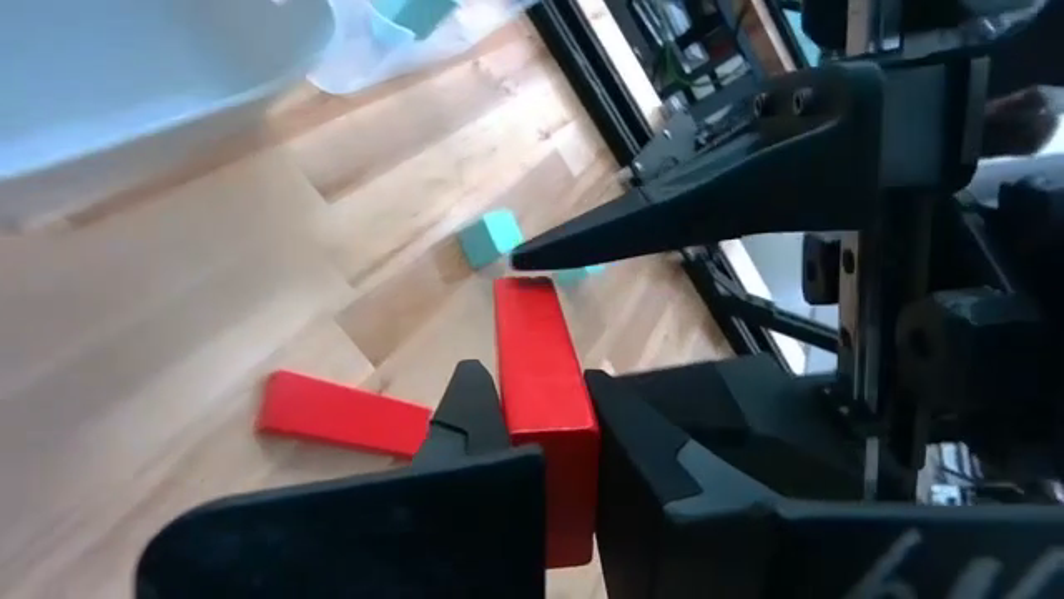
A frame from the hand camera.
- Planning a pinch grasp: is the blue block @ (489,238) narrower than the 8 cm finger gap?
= Yes
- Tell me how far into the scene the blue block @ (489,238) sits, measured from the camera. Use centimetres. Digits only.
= 36
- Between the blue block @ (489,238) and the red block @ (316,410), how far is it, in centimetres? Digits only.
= 16
